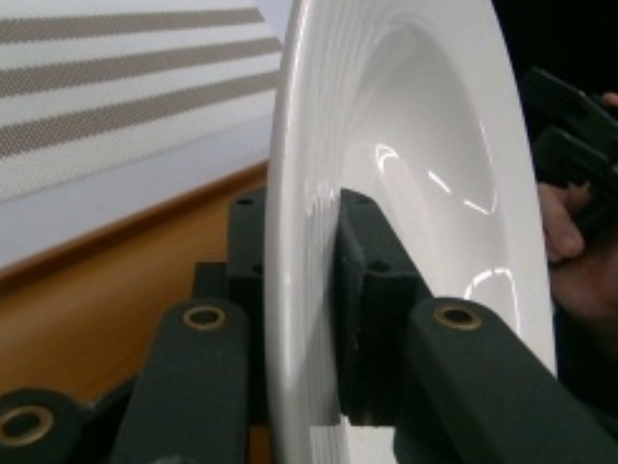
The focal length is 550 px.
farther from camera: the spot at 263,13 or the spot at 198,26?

The spot at 263,13.

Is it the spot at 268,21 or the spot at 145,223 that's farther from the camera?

The spot at 268,21.

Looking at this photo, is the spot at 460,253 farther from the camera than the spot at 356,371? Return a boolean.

True

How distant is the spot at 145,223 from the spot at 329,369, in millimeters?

Around 123 mm.

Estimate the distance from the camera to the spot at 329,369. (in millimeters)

Around 87 mm.

